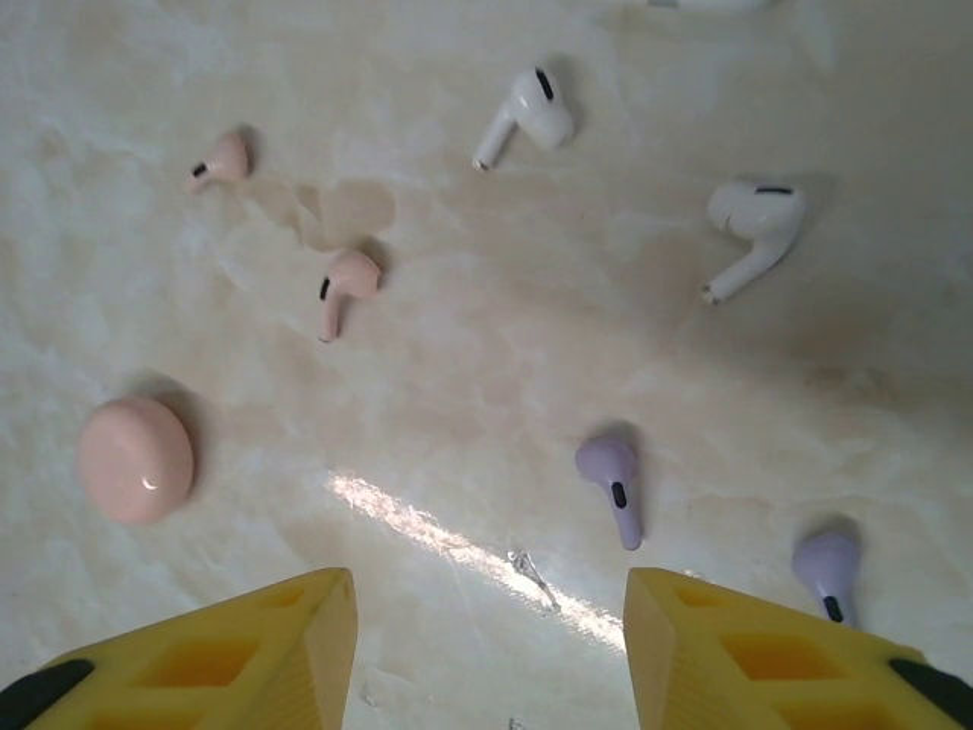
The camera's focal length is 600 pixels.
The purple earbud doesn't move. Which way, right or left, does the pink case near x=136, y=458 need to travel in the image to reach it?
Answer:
right
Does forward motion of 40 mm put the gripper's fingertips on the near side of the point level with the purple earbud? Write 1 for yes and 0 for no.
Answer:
1
